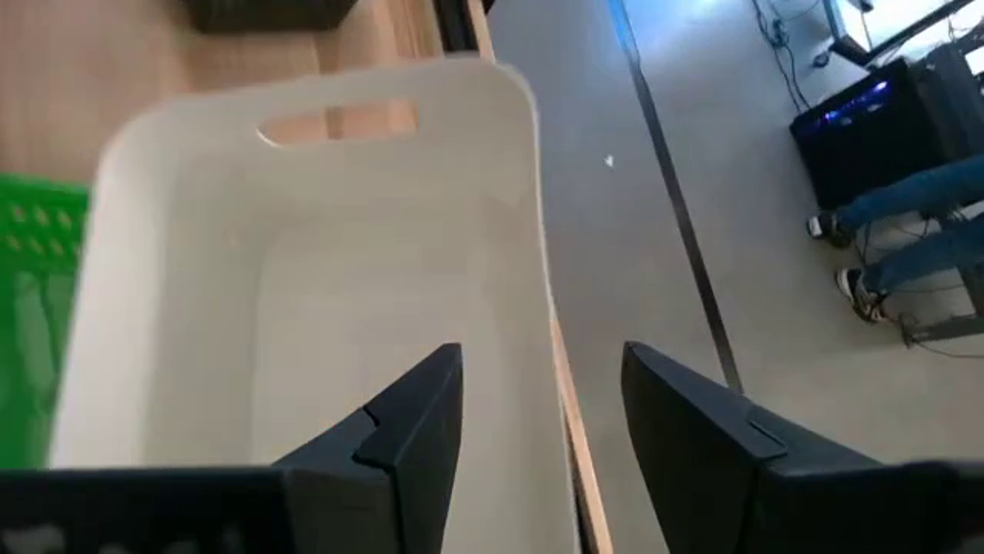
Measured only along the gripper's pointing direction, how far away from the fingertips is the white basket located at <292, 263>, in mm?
113 mm
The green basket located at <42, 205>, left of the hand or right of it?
Left
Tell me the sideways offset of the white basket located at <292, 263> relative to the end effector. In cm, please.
Left by 10.2 cm
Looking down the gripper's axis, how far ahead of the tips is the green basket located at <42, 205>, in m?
0.105 m
